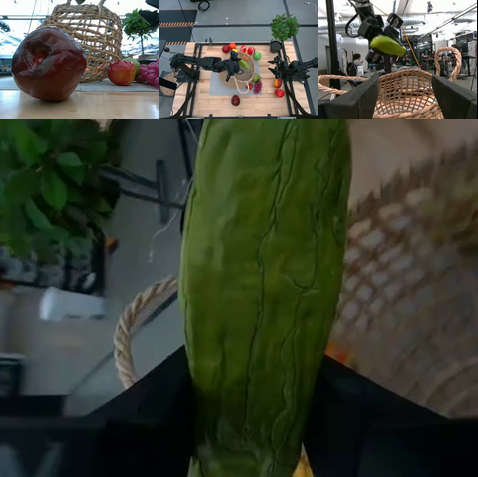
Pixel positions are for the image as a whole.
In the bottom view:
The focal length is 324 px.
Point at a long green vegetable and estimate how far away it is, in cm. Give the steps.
Location: (262, 288)
Endpoints: (180, 291), (336, 303)
Size in the image = sqrt((336 - 180)^2 + (303 - 291)^2) = 156 px
True size ≈ 3.5 cm
Depth = focal length * true size / size in the image = 324 * 3.5 / 156 = 7.3 cm
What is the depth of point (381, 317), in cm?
35.3
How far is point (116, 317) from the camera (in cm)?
372.5
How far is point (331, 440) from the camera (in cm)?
7.5
